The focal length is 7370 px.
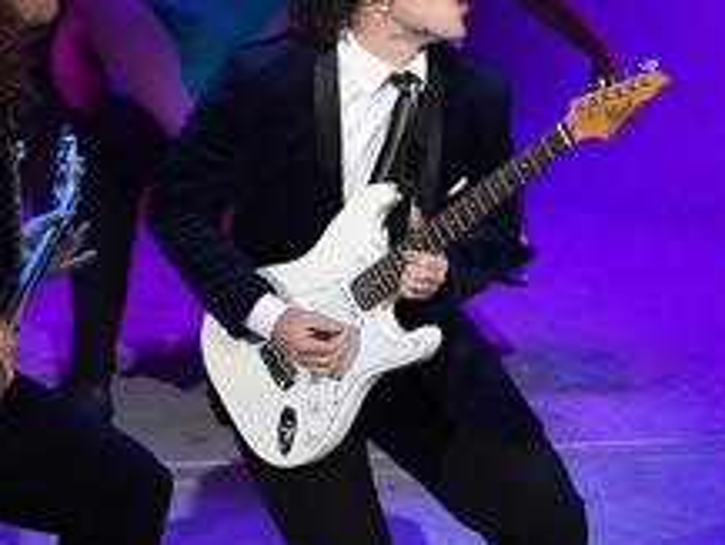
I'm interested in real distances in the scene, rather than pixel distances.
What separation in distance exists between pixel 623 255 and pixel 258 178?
8.27 m

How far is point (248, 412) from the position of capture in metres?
12.3

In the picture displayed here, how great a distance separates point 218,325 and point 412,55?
0.56 m

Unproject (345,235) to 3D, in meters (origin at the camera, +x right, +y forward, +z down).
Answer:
(-0.03, 12.30, -0.06)

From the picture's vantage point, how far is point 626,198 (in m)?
21.8

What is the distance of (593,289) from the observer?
65.6 feet

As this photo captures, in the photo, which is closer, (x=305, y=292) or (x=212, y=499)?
(x=305, y=292)

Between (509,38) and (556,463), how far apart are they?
10.9 meters

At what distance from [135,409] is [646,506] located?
6.86 ft

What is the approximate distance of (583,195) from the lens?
21851mm

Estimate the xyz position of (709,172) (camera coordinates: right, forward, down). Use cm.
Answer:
(106, 2239, -30)

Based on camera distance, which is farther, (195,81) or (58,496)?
(195,81)

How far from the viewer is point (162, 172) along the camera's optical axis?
12518 mm

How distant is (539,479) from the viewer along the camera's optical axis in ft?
41.1

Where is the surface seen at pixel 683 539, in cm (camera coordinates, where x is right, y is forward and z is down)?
(69, 1582, 57)

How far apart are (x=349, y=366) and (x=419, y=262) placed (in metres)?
0.22

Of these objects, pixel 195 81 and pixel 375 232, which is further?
pixel 195 81

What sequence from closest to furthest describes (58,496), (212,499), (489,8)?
1. (58,496)
2. (212,499)
3. (489,8)

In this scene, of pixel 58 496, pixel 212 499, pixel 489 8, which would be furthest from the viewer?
pixel 489 8

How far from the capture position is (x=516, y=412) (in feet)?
41.2

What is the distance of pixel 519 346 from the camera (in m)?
18.9

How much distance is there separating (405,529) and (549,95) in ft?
24.7

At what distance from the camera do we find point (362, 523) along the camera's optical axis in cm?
1248
